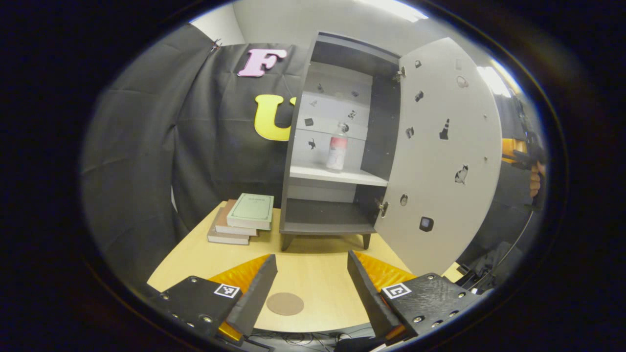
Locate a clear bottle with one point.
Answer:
(336, 150)

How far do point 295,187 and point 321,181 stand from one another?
139 millimetres

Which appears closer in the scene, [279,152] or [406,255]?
[406,255]

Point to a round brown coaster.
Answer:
(285, 303)

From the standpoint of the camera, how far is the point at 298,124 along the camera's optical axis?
736 millimetres

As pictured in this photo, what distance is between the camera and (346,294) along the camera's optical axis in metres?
0.369

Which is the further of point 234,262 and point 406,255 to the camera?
point 234,262

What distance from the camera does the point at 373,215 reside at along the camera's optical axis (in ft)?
2.044

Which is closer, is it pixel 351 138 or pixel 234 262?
pixel 234 262

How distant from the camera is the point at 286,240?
582mm

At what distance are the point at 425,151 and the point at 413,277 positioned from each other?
0.429 meters

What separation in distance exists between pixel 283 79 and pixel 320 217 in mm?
1011

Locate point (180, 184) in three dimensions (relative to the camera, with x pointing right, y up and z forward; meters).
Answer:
(-0.903, -0.044, 0.793)

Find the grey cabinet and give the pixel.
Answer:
(293, 146)

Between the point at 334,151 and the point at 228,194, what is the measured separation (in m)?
0.759

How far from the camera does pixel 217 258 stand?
1.439ft

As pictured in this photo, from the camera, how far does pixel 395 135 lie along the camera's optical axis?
53.4cm

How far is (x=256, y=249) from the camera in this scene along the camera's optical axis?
22.11 inches

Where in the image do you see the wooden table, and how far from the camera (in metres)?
(318,278), 0.444 metres

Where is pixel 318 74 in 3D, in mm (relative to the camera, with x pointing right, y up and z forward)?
(33, 646, 678)

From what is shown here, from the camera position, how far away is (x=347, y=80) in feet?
2.316
